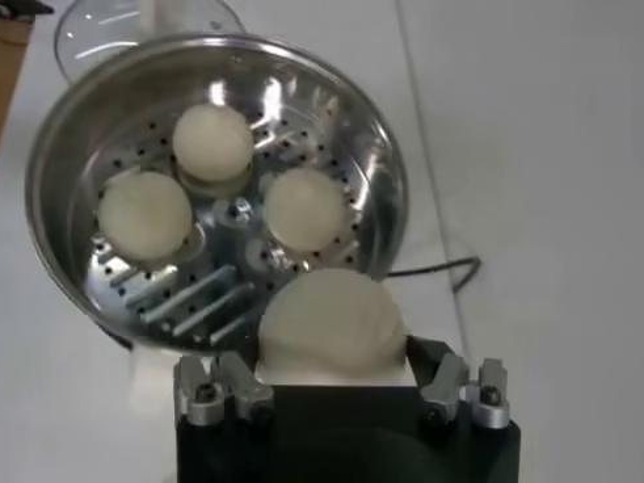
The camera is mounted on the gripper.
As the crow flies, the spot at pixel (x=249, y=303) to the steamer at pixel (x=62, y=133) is 8.2 in.
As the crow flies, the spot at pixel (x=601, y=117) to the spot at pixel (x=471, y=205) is 8.1 in.
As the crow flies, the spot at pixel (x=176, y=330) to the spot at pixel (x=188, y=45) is 10.2 in.
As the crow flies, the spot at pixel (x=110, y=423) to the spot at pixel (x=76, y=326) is 4.5 in.
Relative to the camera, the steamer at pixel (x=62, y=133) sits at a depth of 13.6 in.
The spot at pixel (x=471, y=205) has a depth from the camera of 21.6 in.
